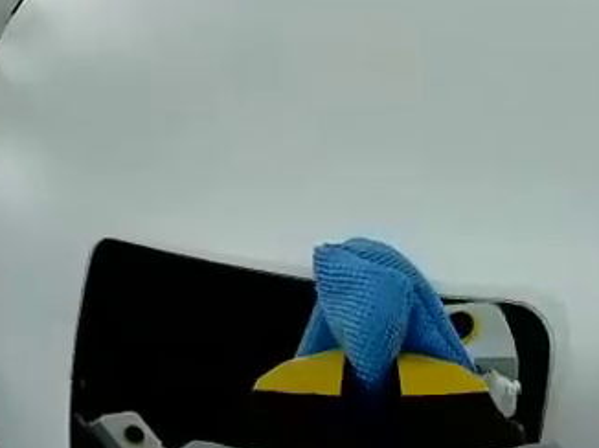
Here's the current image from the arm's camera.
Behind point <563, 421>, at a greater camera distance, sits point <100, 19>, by 202 mm.
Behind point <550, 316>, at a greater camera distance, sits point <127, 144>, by 108 mm.
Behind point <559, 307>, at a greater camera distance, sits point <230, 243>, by 57 mm.
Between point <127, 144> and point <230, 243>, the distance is 109 mm.
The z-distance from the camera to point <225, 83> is 207 mm.
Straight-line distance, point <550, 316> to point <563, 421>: 42 mm.
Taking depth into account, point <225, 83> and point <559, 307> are 199 mm apart.
